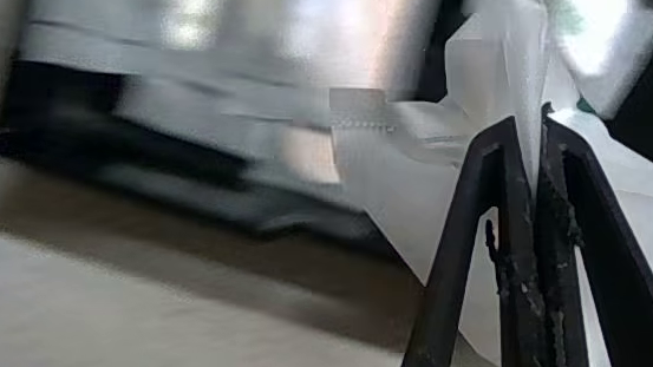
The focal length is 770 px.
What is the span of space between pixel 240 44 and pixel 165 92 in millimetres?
29

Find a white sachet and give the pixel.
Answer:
(651, 255)

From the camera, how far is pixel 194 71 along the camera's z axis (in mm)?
255

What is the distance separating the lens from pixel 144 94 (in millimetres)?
258

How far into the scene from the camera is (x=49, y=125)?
0.26 metres

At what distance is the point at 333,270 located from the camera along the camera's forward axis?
261 mm

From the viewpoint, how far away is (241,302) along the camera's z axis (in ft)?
0.88

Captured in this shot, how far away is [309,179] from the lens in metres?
0.26

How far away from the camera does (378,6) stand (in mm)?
235

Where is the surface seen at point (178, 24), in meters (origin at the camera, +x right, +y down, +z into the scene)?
(-0.045, -0.050, 0.253)

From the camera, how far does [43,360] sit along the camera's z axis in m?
0.28

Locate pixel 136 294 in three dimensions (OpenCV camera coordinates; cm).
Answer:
(-6.2, 3.7, 27.3)

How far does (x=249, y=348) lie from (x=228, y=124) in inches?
3.04

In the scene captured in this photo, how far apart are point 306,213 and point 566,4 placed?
10.6 centimetres
